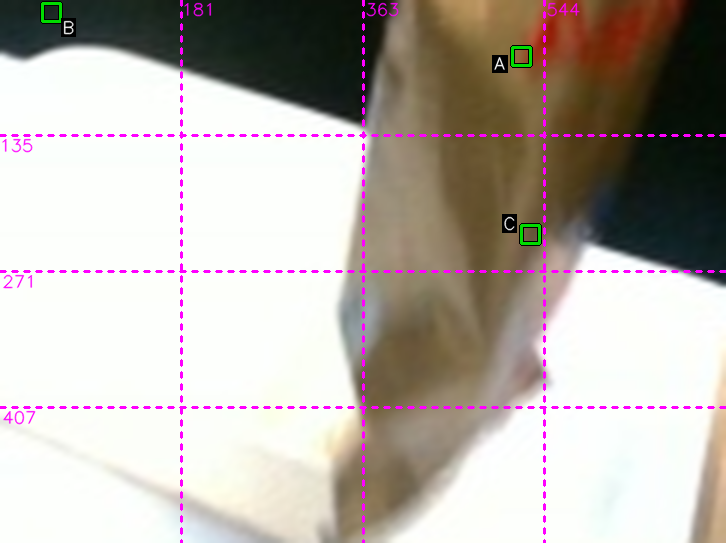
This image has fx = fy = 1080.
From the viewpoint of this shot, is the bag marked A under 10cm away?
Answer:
No
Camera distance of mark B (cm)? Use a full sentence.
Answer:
Measured from the camera, mark B is 138.4cm away.
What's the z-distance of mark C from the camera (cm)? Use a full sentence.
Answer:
The distance from the camera to mark C is 18.2cm.
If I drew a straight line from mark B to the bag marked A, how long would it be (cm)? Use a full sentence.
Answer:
From mark B to the bag marked A it is 133.0cm.
